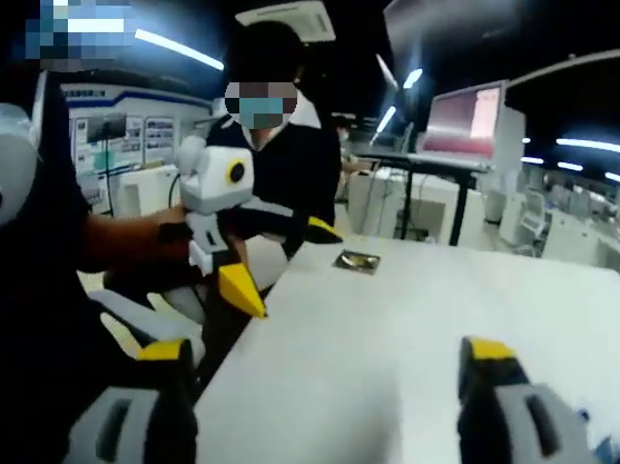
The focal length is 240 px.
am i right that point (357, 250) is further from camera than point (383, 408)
Yes.
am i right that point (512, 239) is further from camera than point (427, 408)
Yes.
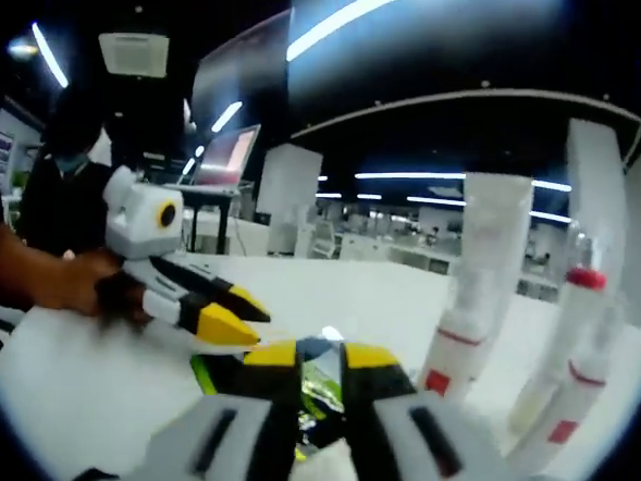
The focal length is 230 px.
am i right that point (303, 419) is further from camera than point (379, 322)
No.
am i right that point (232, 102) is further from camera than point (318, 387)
Yes.
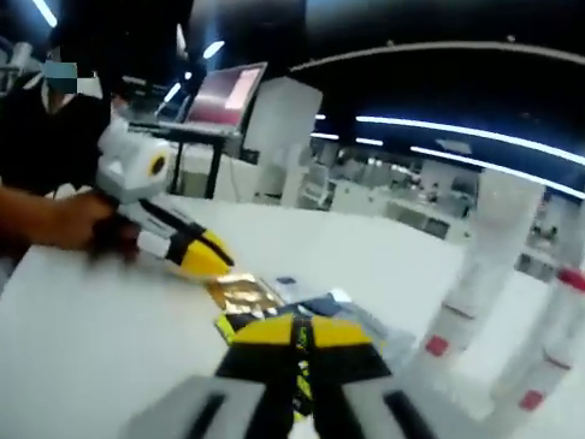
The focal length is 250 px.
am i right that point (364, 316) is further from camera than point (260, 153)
No.
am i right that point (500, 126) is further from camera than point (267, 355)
Yes.
